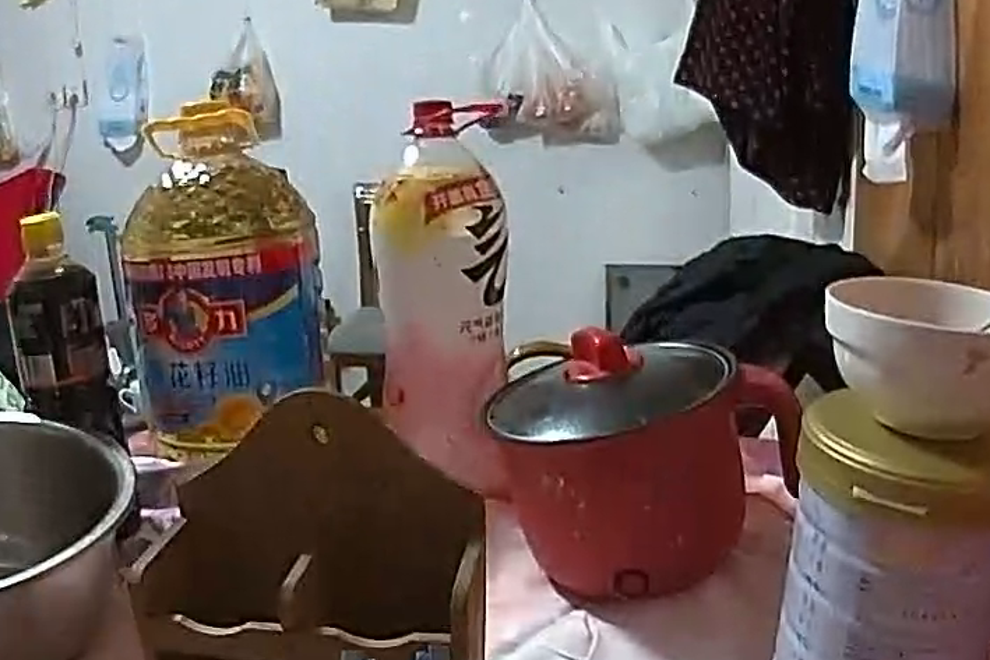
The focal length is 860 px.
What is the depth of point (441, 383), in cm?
65.4
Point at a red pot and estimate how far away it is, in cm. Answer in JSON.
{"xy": [617, 443], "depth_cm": 47.9}
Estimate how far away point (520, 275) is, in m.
2.647
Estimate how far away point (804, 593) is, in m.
0.393
